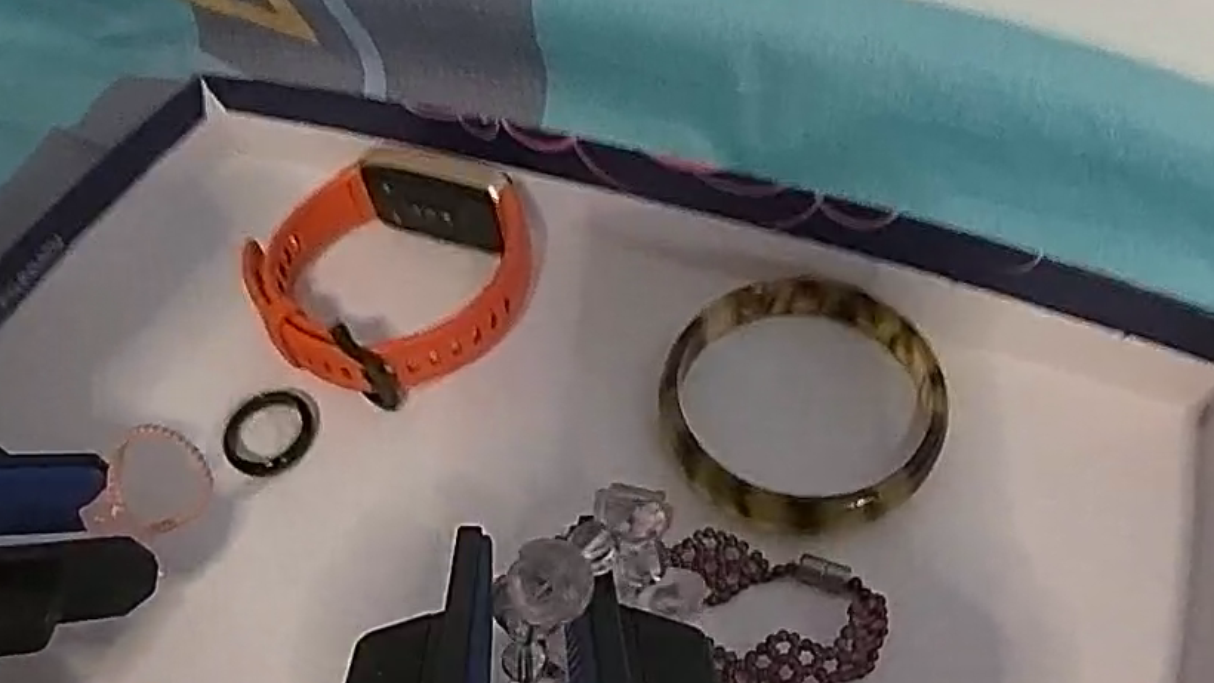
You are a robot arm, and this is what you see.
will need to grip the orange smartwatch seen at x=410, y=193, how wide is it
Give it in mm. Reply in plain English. That'd be about 66 millimeters.
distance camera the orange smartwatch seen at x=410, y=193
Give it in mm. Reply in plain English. About 224 millimeters.
